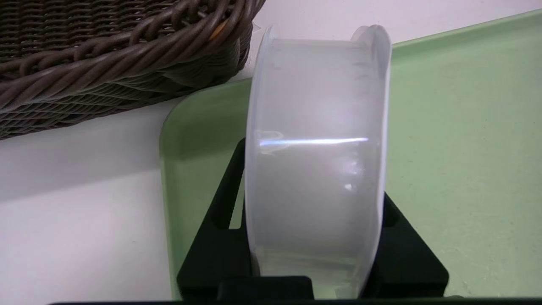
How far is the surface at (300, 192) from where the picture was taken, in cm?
7.1 centimetres
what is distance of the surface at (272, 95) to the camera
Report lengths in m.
0.078 metres
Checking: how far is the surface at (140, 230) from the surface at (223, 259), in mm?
135 millimetres
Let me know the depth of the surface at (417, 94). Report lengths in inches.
6.7 inches
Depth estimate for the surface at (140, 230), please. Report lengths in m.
0.182 metres
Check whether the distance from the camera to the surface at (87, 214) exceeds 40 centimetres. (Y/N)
N
